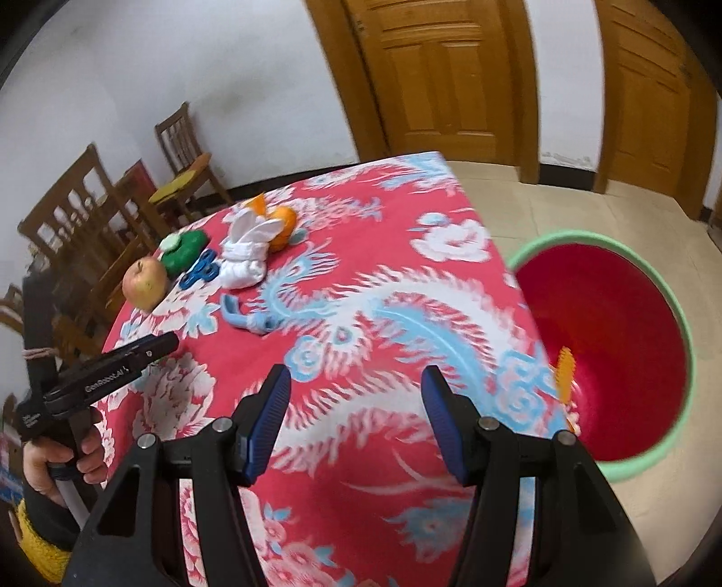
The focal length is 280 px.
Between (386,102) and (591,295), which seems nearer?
(591,295)

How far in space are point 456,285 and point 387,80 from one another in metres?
1.584

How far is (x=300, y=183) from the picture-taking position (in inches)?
16.60

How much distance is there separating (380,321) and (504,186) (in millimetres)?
1363

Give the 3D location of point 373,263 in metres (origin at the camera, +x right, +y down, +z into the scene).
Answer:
(0.014, -0.031, 0.247)

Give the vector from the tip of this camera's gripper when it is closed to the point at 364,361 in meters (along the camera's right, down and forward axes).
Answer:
(0.003, 0.007, 0.058)

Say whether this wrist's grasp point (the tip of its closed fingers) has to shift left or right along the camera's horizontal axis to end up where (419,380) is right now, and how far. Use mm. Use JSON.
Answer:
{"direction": "right", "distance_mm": 38}

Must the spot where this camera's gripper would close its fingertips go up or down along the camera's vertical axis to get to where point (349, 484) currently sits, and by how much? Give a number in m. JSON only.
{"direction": "down", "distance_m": 0.072}

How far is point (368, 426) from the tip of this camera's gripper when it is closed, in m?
0.050

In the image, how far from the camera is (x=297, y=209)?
361mm

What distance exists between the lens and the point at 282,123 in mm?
1352

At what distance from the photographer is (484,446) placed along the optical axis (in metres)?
0.068

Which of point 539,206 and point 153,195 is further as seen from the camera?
point 153,195

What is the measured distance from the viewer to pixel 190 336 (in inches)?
10.17

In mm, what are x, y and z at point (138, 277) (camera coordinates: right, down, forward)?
(-288, -27, 280)

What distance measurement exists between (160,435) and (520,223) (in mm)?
1283

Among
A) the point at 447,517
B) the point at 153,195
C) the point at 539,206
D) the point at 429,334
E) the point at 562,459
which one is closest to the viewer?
the point at 562,459

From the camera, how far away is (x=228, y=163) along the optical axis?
167.4 cm

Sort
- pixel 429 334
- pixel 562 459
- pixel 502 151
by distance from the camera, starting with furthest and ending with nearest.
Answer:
pixel 502 151 > pixel 429 334 > pixel 562 459

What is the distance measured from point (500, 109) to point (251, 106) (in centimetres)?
142.2

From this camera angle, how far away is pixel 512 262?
0.241 meters

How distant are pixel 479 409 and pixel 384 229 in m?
0.195

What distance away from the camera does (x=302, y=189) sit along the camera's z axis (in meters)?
0.404

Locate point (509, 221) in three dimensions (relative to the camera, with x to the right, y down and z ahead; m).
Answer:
(0.653, -0.332, 1.033)

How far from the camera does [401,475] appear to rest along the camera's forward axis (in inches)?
5.17

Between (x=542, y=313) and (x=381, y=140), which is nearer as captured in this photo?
(x=542, y=313)

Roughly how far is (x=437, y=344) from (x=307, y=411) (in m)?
0.099
